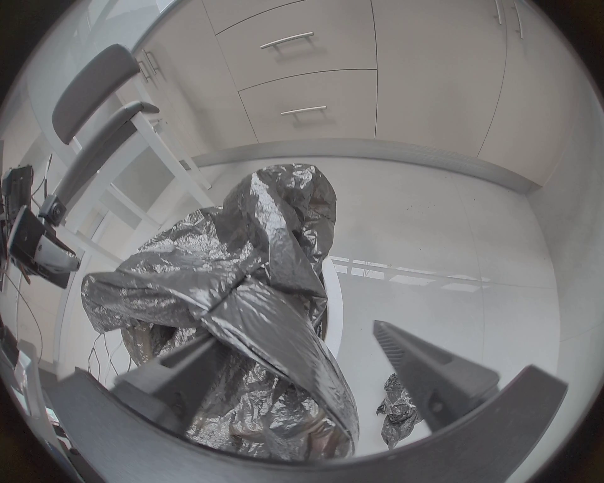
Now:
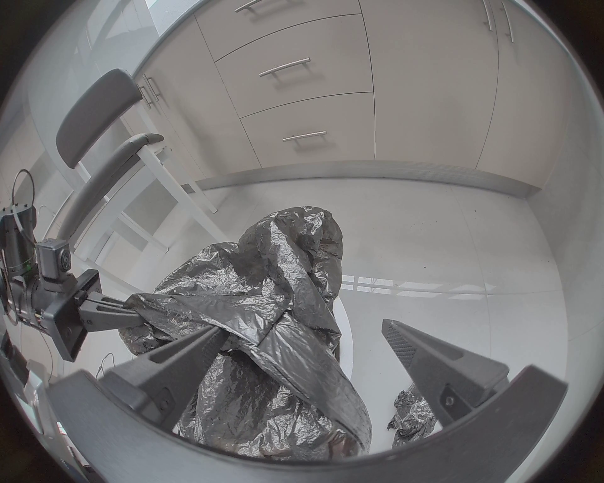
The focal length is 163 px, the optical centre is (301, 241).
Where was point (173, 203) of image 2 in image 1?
[168, 179]
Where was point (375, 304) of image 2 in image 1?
[367, 285]
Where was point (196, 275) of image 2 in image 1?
[178, 239]
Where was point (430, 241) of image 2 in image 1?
[427, 226]
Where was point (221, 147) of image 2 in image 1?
[217, 122]
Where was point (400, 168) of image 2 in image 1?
[401, 150]
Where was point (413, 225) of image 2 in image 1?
[411, 208]
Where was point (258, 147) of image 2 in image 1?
[256, 121]
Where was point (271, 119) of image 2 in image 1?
[270, 93]
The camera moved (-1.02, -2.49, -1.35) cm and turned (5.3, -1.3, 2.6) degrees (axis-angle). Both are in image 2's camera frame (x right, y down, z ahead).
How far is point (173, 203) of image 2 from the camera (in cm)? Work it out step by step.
Same point in image 1: (168, 179)
Lens distortion: too large to triangulate
Estimated depth ≈ 96.2 cm
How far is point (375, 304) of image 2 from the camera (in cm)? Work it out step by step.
Same point in image 1: (367, 285)
Lens distortion: too large to triangulate
Estimated depth ≈ 34.9 cm
